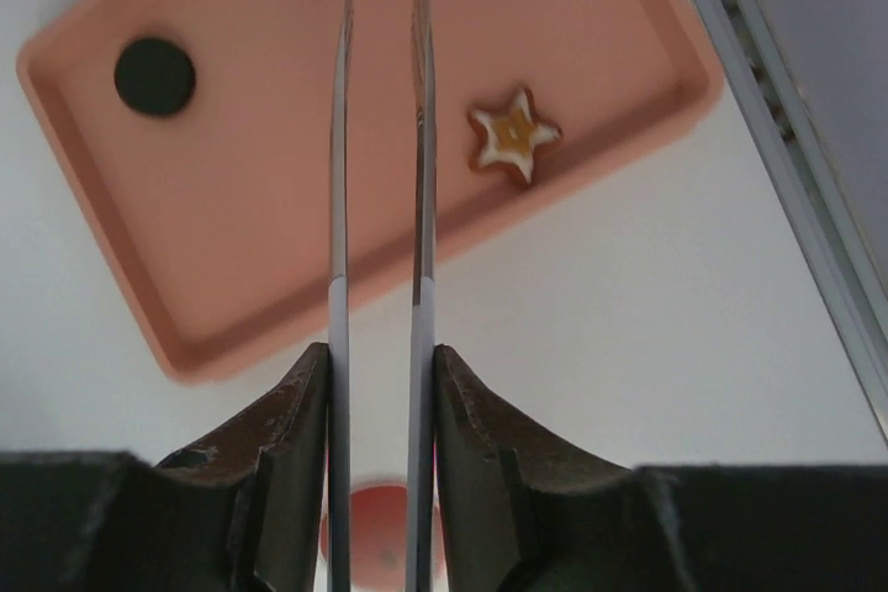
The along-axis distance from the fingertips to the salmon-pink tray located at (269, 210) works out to 16 centimeters.
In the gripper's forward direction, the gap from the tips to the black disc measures 21 centimeters.
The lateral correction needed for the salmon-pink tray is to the left.
